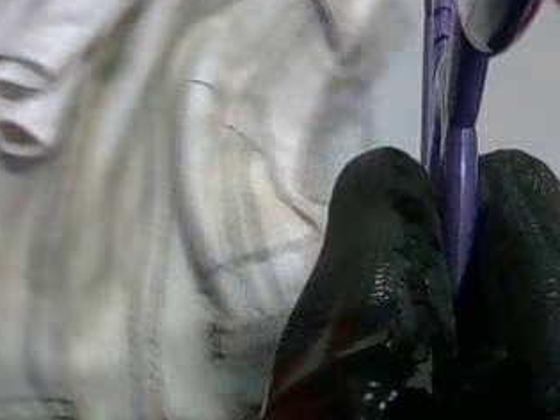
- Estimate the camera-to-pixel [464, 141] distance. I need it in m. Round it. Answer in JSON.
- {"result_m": 0.08}
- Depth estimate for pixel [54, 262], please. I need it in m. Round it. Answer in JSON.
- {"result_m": 0.21}
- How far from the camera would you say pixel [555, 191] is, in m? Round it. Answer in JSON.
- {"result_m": 0.08}
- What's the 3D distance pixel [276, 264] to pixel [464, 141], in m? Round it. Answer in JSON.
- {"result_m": 0.14}
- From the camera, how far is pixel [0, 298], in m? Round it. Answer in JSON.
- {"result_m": 0.21}
